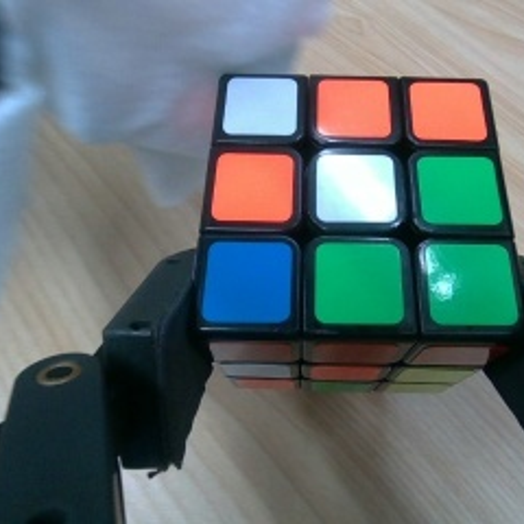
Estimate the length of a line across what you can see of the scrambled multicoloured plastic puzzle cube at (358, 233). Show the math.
True size ≈ 4.9 cm
Edges: (202, 231), (512, 236)
Apparent size = √((512 − 202)² + (236 − 231)²) = 310 px
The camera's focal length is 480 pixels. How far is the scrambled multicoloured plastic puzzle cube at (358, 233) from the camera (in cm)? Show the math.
Distance from the camera = focal length × true size ÷ apparent size = 480 × 4.9 ÷ 310 = 7.6 cm
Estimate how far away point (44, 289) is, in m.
0.18
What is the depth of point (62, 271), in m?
0.18
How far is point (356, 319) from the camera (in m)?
0.07
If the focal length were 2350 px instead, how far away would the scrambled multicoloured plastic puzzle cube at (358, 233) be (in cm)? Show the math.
Distance from the camera = focal length × true size ÷ apparent size = 2350 × 4.9 ÷ 310 = 37.1 cm
